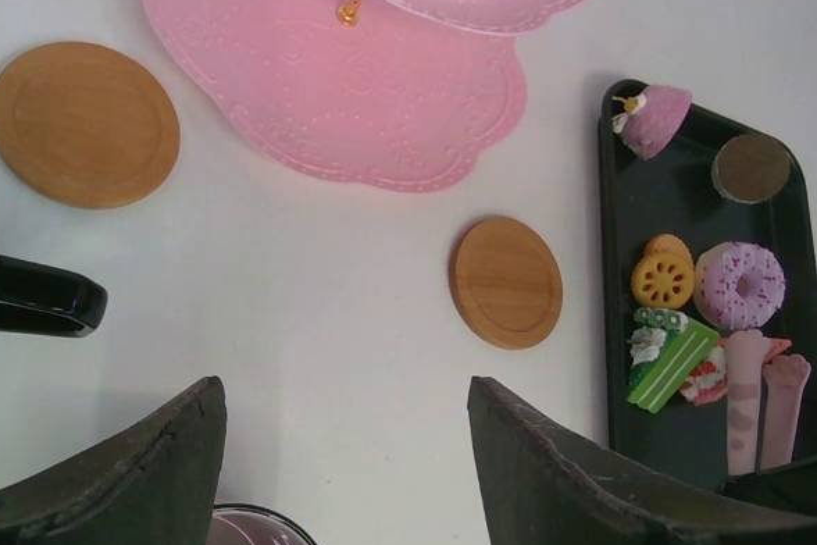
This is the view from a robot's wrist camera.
Operator: Measuring the pink donut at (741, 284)'s sideways offset from the gripper along the camera's left-to-right axis, is it positive or negative?
Robot: positive
Operator: Would lifting the pink donut straight up in the picture leave it on the left side of the image?
Robot: no
